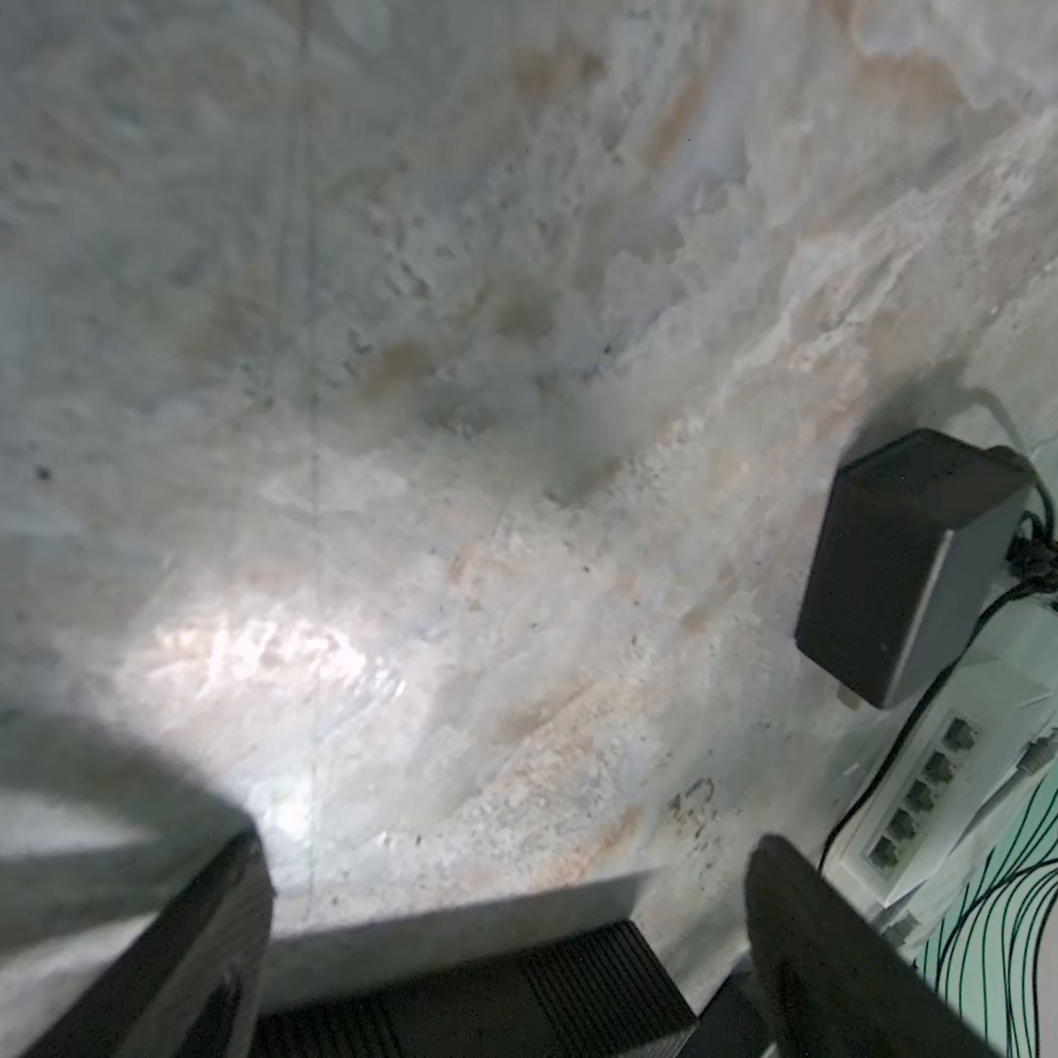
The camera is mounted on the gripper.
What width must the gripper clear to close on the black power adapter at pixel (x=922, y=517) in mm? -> 38 mm
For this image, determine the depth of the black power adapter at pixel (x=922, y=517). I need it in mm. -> 129 mm
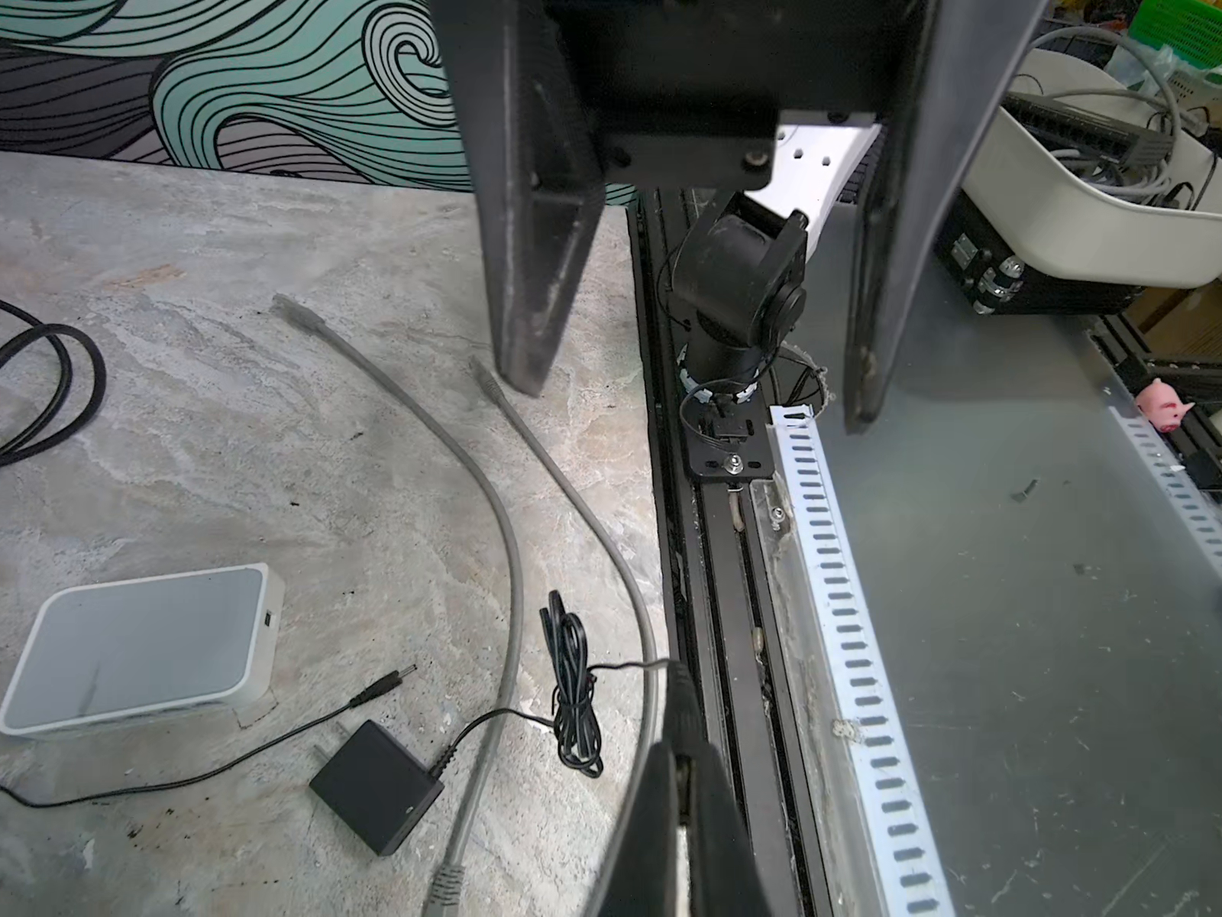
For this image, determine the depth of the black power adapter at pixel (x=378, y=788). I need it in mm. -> 254 mm
